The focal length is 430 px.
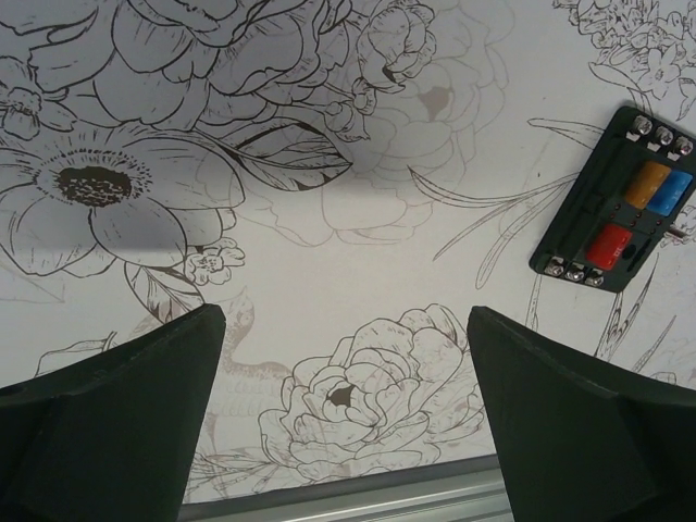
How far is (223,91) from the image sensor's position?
14.6 centimetres

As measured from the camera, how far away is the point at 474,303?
0.22 metres

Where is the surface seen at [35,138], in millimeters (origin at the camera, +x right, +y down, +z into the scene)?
(-103, -41, 138)

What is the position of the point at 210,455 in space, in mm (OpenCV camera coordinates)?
(-74, 103, 227)

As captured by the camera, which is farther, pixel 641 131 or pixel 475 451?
pixel 475 451

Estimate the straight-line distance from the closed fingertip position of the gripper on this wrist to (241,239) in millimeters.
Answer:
52

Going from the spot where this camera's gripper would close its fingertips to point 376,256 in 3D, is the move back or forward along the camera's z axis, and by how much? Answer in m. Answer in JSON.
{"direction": "forward", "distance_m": 0.044}

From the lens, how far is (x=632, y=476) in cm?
6.6

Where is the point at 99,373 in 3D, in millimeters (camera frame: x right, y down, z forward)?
(-50, 22, 84)

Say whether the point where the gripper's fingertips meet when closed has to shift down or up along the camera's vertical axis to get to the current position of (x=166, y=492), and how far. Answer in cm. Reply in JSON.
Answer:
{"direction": "down", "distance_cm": 3.9}

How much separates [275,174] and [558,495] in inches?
5.25

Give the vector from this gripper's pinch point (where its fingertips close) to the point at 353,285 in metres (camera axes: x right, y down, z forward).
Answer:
(0.009, -0.007, 0.049)

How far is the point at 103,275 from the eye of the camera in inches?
6.51

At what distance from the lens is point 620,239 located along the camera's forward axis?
0.19 metres

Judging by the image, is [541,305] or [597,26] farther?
[541,305]

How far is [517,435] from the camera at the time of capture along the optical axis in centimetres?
10.8

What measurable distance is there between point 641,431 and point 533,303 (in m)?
0.18

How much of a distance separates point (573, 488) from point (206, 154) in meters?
0.15

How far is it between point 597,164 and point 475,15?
9.0 cm

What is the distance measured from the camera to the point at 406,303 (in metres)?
0.21

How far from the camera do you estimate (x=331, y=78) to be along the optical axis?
153 mm

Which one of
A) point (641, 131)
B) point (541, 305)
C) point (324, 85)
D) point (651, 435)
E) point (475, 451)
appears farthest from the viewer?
point (475, 451)

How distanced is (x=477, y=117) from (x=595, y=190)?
0.223 feet

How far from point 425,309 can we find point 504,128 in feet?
0.30

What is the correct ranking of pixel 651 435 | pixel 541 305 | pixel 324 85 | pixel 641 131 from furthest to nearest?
pixel 541 305 → pixel 641 131 → pixel 324 85 → pixel 651 435

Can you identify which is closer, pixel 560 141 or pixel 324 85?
pixel 324 85

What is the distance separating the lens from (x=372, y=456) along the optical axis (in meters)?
0.26
